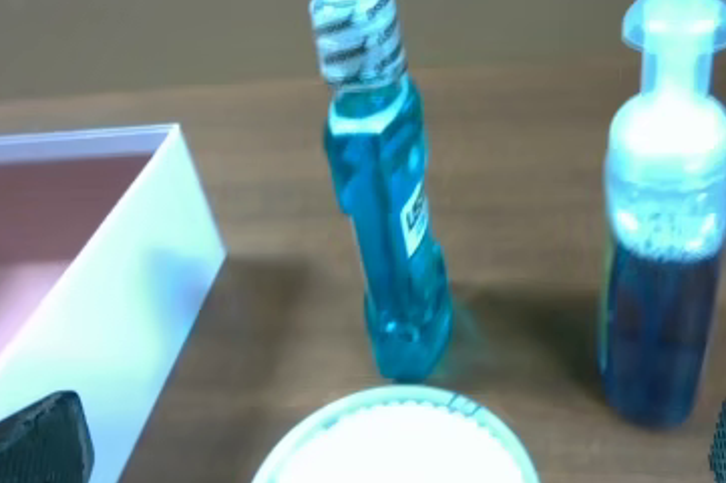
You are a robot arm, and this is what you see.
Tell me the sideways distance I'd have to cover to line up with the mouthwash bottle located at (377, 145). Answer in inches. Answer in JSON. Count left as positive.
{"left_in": 0.6}
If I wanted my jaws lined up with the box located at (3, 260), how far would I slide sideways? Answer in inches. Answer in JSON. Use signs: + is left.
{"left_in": 10.7}
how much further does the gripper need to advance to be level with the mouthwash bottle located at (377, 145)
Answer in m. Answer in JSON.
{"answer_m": 0.150}
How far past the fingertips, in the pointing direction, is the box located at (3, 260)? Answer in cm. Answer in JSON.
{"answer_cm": 28.9}
